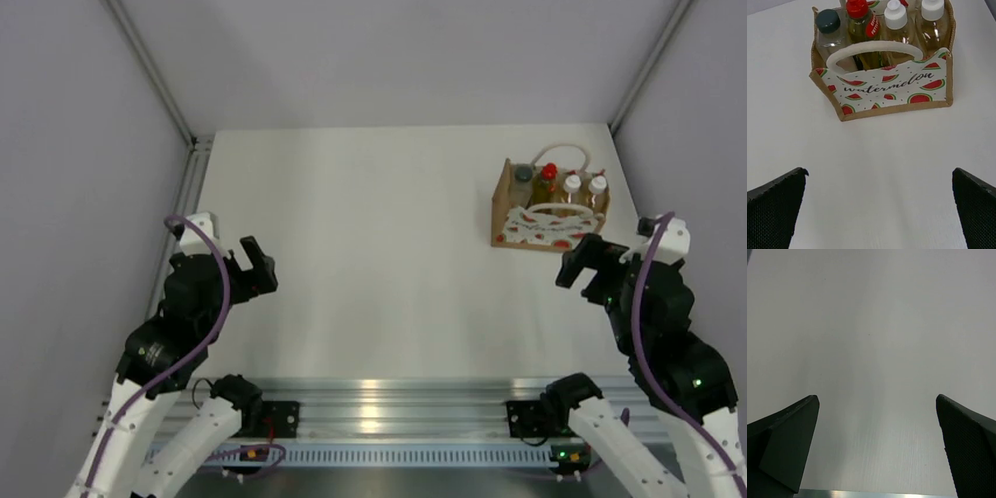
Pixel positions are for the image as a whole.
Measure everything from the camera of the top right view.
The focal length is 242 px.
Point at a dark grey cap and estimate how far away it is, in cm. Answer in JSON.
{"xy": [829, 24], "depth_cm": 34.3}
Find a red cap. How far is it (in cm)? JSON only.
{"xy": [858, 8], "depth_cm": 32.5}
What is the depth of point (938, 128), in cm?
44.9
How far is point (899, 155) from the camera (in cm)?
44.3
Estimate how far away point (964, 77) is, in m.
0.478
